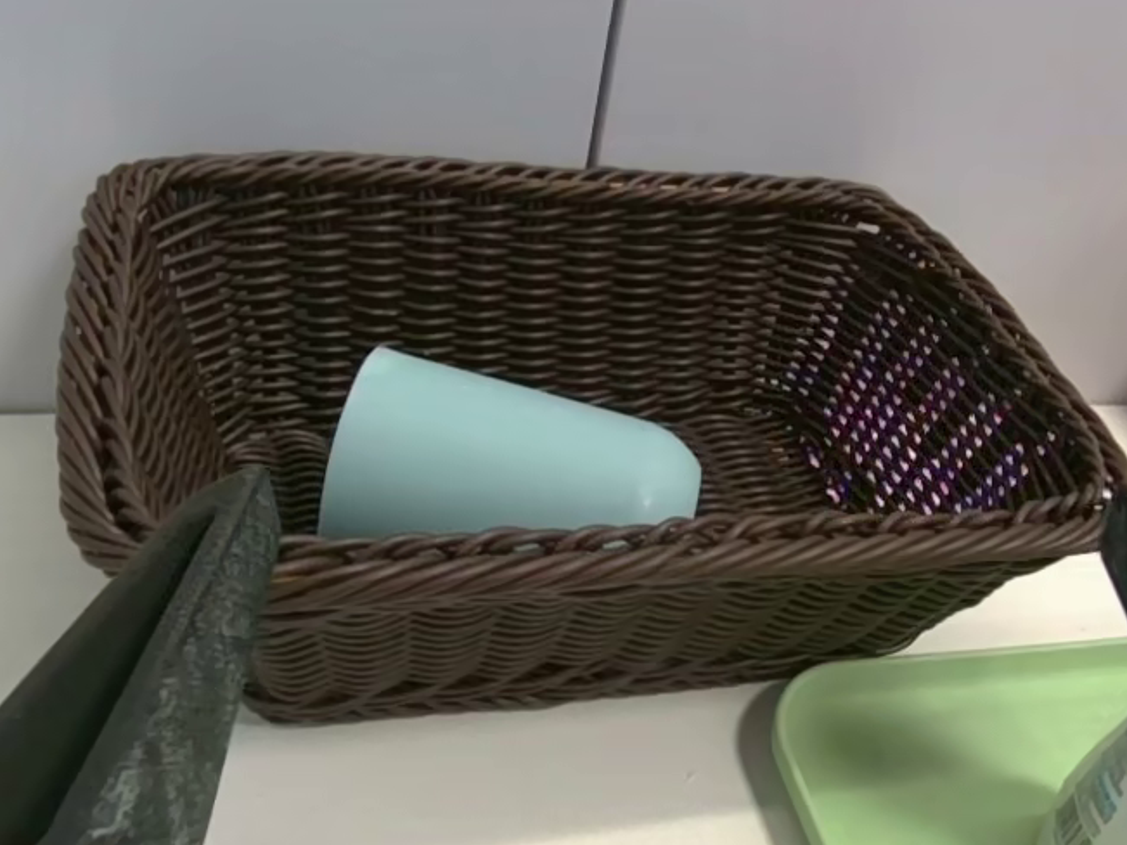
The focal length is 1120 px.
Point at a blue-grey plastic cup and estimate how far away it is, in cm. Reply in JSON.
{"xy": [468, 452], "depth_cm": 31.5}
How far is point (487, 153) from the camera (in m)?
0.396
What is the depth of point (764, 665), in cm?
36.7
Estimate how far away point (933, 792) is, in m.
0.350
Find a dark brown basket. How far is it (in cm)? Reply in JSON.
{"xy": [752, 309], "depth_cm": 45.1}
